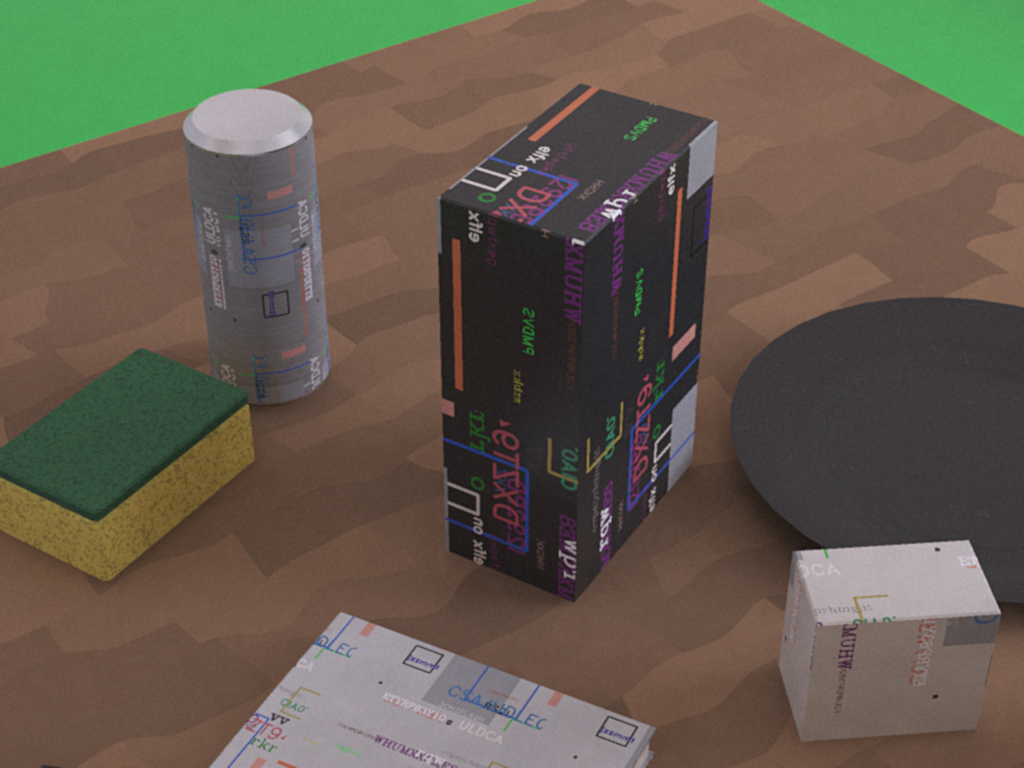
Query: Looking at this photo, what's the depth of the can at x=259, y=243?
Options: 765 millimetres | 485 millimetres
Result: 765 millimetres
Query: Let me know the depth of the surface at x=593, y=280.
Options: 1376 millimetres | 635 millimetres | 293 millimetres | 136 millimetres
Result: 635 millimetres
Query: So how far away from us is the surface at x=162, y=253 in this picture?
Options: 922 millimetres | 3675 millimetres | 1841 millimetres | 7335 millimetres
Result: 922 millimetres
Query: Is the gap between the camera and the box at x=887, y=640 smaller than 300 millimetres?
Options: No | Yes
Result: No
Query: What's the camera's distance to the sponge at x=123, y=462?
Options: 728 millimetres | 1458 millimetres | 2917 millimetres | 5836 millimetres
Result: 728 millimetres
Query: The box at x=887, y=640 and the sponge at x=123, y=462: distance?
Options: 165 millimetres | 90 millimetres | 304 millimetres
Result: 304 millimetres
Query: Quick one: depth of the surface at x=634, y=417?
Options: 711 millimetres | 361 millimetres
Result: 711 millimetres
